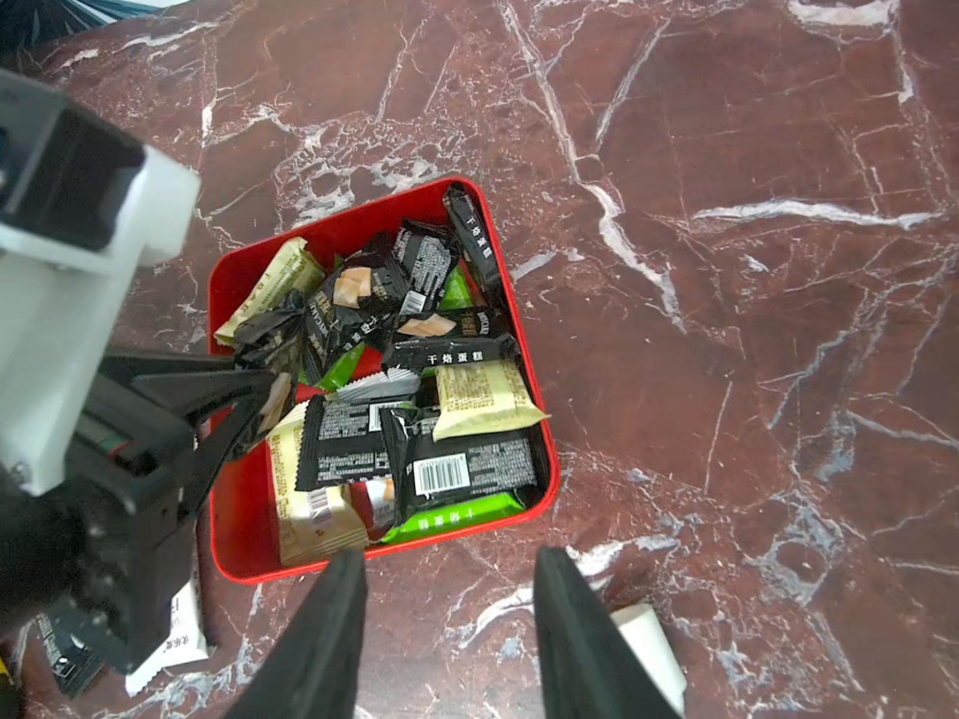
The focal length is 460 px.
**Does the storage box near (245, 526) have to move left or right to be centred horizontally in the picture?**
Right

**Pretend the robot grabs the storage box near (245, 526) and brings it to the black packet near (478, 340). Does the gripper carry it left or right in the frame?**
Right

